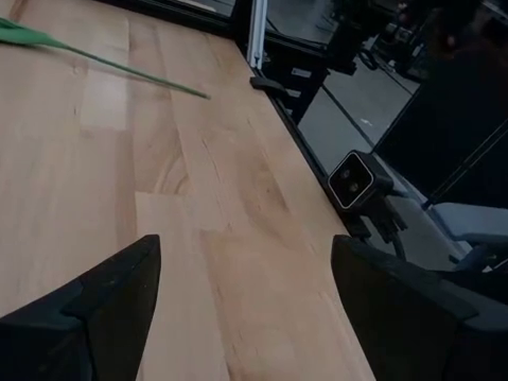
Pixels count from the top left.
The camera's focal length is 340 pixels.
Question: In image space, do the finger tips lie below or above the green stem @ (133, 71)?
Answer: In the camera image, the finger tips are below the green stem @ (133, 71).

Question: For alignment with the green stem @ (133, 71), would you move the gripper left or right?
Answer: Relative to my fingers, the green stem @ (133, 71) is on my left.

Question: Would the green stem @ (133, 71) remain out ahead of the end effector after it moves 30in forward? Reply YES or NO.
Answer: NO

